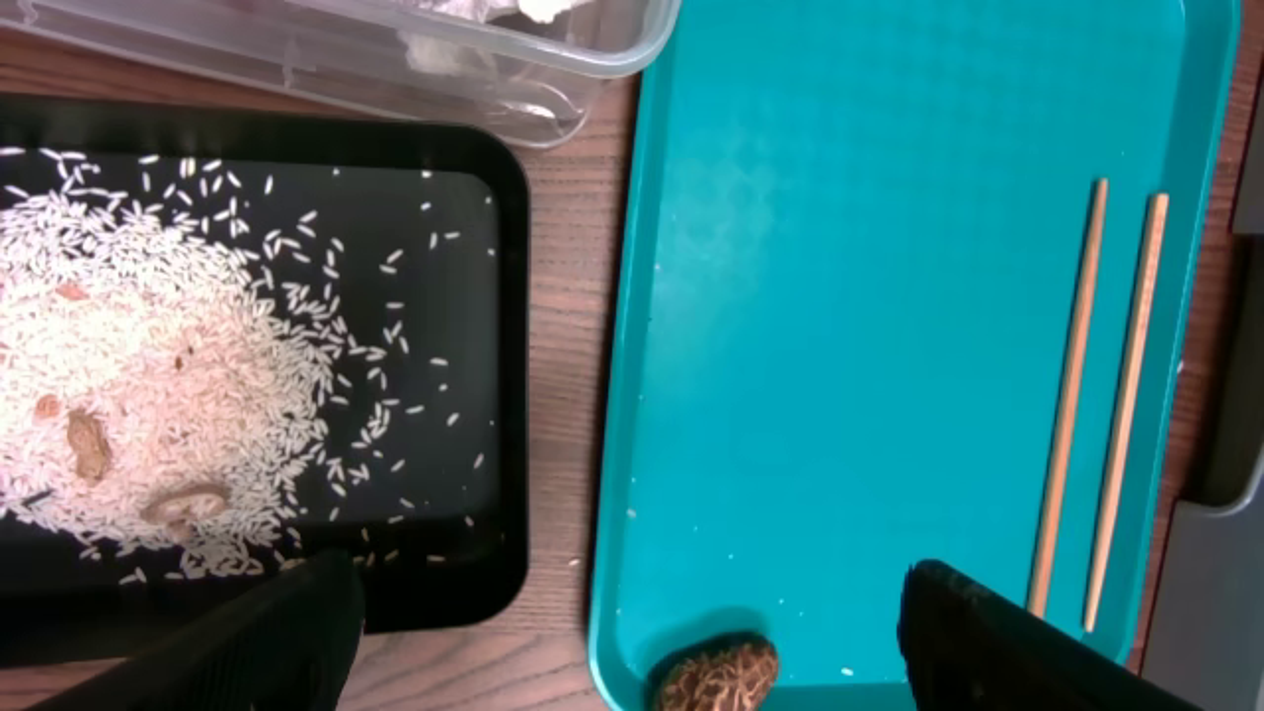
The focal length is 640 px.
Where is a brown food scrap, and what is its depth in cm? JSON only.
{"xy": [85, 433], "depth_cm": 23.6}
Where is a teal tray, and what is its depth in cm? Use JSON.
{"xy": [879, 137], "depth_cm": 30.3}
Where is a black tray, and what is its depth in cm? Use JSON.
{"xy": [76, 615], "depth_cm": 24.2}
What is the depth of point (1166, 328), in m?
0.34
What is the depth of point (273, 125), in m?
0.22
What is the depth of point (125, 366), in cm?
23.8
